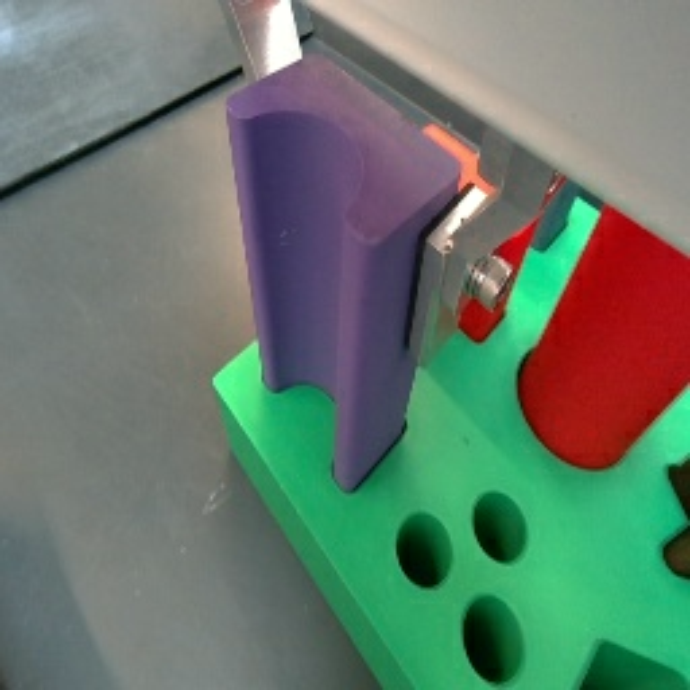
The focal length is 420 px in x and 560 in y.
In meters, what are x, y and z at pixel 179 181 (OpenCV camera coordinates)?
(-0.128, -0.100, 0.341)

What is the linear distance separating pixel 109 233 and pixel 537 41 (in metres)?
0.320

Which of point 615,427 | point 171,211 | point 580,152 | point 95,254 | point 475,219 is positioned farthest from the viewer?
point 171,211

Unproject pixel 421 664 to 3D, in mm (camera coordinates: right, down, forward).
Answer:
(29, 83, 144)

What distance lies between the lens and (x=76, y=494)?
219 millimetres

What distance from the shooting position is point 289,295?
6.58 inches

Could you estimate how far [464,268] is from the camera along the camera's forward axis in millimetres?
107

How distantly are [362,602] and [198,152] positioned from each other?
1.022 feet

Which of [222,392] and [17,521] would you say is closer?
[222,392]

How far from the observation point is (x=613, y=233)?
13.2cm

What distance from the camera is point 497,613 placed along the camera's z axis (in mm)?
160

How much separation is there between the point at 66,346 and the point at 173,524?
12.1 centimetres

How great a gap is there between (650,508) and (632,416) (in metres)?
0.042

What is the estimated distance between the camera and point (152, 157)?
1.162ft

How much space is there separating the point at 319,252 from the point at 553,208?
14.9 cm

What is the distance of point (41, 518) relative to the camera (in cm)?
21.3

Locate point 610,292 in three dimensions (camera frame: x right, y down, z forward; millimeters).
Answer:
(89, -13, 136)

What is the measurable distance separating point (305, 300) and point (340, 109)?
0.063m

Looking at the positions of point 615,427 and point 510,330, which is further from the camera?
point 510,330

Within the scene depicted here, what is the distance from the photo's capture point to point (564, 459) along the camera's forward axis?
0.180 m

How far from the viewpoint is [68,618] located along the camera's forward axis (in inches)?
7.58

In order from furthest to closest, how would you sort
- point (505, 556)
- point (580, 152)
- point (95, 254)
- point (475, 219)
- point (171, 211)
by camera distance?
point (171, 211)
point (95, 254)
point (505, 556)
point (475, 219)
point (580, 152)

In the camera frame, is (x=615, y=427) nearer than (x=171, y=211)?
Yes
